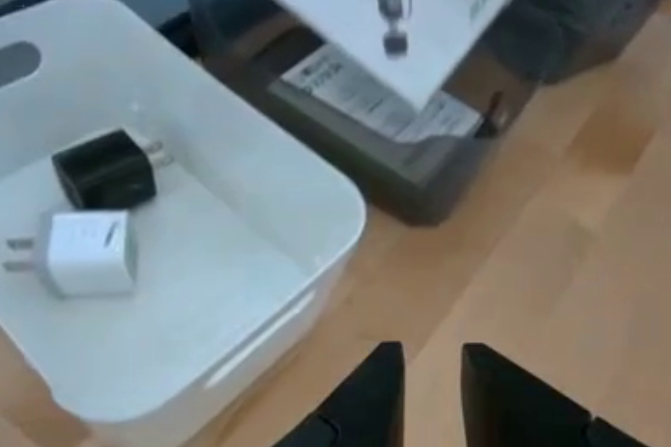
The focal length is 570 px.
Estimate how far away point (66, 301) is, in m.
0.272
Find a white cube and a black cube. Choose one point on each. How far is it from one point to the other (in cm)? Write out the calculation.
White cube: pixel (84, 253), depth ≈ 25.2 cm
Black cube: pixel (106, 166), depth ≈ 27.8 cm
Gap in the image plane ≈ 4.4 cm
Depth gap = 27.8 - 25.2 = 2.6 cm
Distance = √(gap in the image plane² + depth gap²) = √(4.4² + 2.6²) = 5.1 cm
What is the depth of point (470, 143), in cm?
32.8
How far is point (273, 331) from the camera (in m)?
0.217
